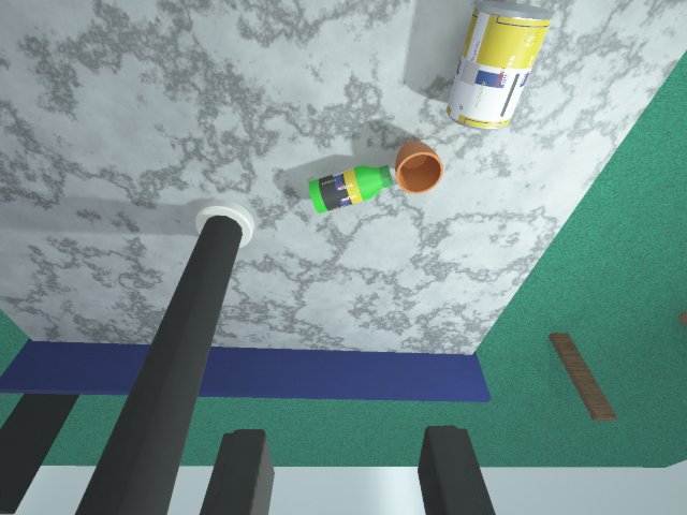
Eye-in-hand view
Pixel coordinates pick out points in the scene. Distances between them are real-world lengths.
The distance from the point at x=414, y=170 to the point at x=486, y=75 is 6.3 inches.
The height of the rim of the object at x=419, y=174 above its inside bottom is 1.9 inches.
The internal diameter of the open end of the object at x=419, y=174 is 2.2 inches.
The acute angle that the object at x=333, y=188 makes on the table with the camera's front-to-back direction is 73 deg.
